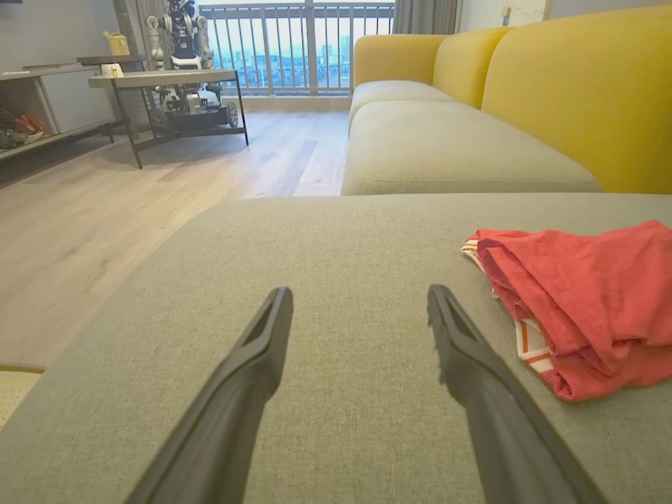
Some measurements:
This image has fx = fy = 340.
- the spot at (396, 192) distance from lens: 714 millimeters
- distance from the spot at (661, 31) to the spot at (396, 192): 603 millimeters
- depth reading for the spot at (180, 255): 396 millimeters
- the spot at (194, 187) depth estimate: 1682 millimeters
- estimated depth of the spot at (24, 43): 2118 millimeters
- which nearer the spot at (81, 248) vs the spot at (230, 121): the spot at (81, 248)
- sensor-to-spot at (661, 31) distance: 609 millimeters
